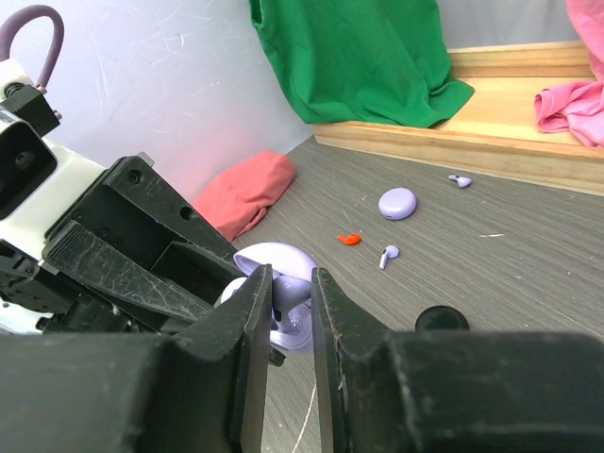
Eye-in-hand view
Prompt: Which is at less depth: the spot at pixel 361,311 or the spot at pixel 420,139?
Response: The spot at pixel 361,311 is closer to the camera.

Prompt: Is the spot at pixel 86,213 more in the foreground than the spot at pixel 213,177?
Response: Yes

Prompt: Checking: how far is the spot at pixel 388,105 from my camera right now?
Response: The depth is 62.8 centimeters.

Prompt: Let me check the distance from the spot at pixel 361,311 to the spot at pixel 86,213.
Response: Roughly 15.5 centimeters in a straight line.

